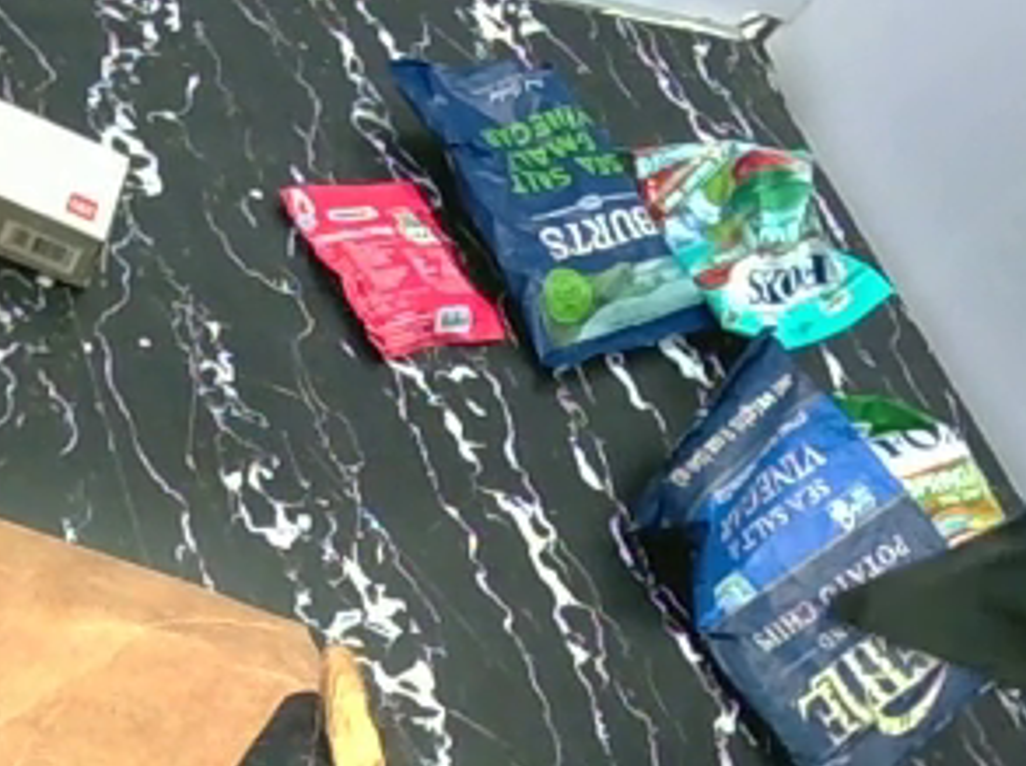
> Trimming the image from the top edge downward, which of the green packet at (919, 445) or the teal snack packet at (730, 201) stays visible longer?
the green packet
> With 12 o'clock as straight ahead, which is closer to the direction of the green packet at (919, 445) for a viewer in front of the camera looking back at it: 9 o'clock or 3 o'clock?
9 o'clock
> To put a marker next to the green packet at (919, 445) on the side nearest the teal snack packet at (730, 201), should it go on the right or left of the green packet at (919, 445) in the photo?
left
